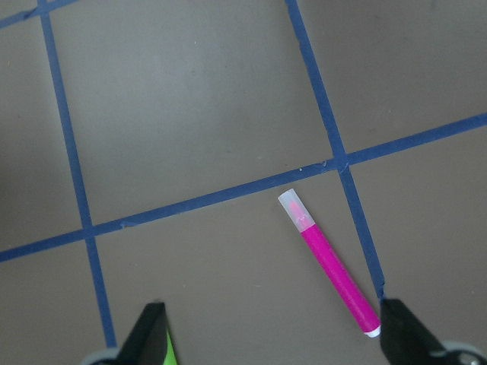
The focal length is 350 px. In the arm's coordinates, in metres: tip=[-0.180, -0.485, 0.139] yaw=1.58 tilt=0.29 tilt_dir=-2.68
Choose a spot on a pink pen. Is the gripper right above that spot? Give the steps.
Pink pen: pixel (361, 309)
Going straight down, the gripper lands at: (282, 275)
Error right in the image ≈ 0.061 m
Error up in the image ≈ -0.026 m
Image right, in the arm's axes = (cos(yaw), sin(yaw)) = (cos(1.58), sin(1.58)) = (-0.009, 1.000)
Image up, in the arm's axes = (-sin(yaw), cos(yaw)) = (-1.000, -0.009)
Move = error right · image right + error up · image up = 0.061 · (-0.009, 1.000) + (-0.026) · (-1.000, -0.009) = (0.025, 0.061) m
Target = tip + move = (-0.180, -0.485) + (0.025, 0.061) = (-0.155, -0.424) m
Distance to move = √(0.025² + 0.061²) = 0.066 m
Lined up (within 0.02 m)? 0.066 ≥ 0.02, so no
